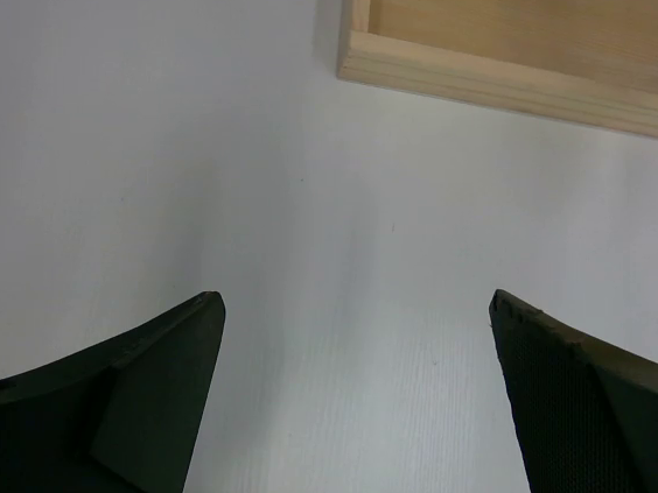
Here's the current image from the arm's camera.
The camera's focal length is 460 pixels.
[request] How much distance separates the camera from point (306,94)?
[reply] approx. 15.1in
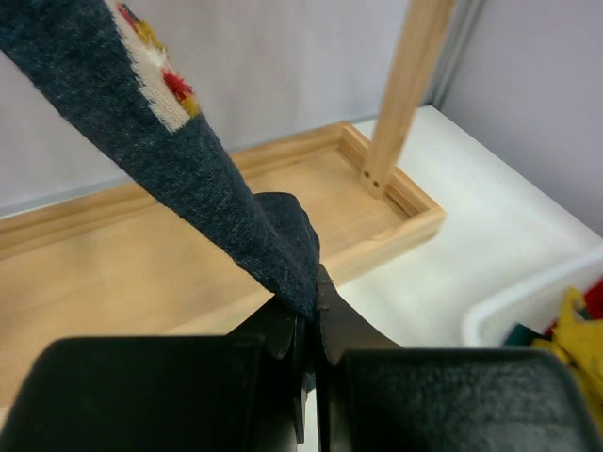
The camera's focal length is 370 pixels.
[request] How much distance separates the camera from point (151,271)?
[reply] approx. 17.5in
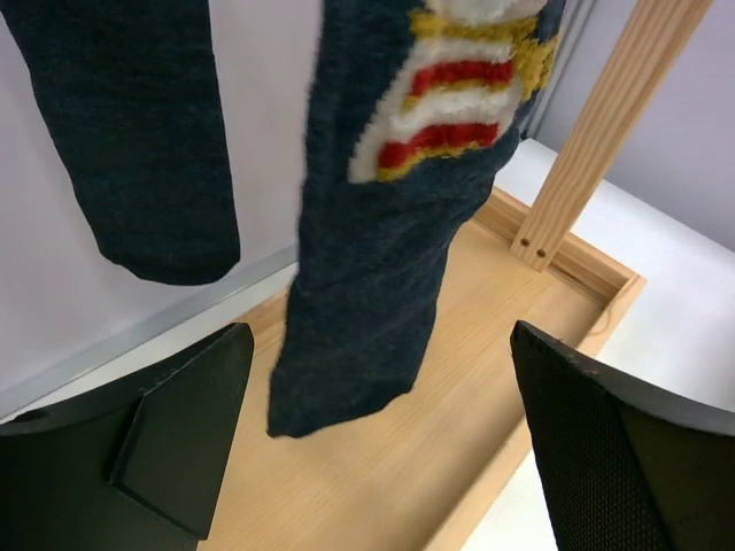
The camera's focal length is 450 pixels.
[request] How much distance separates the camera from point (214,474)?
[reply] approx. 4.7in
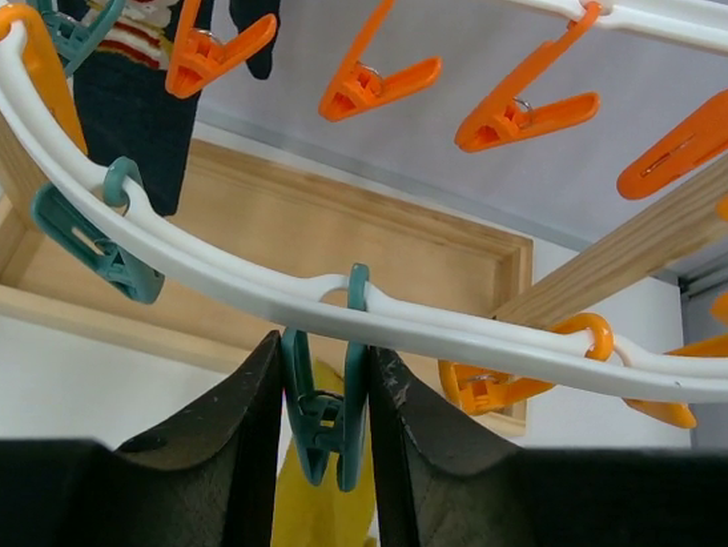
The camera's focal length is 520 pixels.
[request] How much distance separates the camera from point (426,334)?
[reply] approx. 4.3in
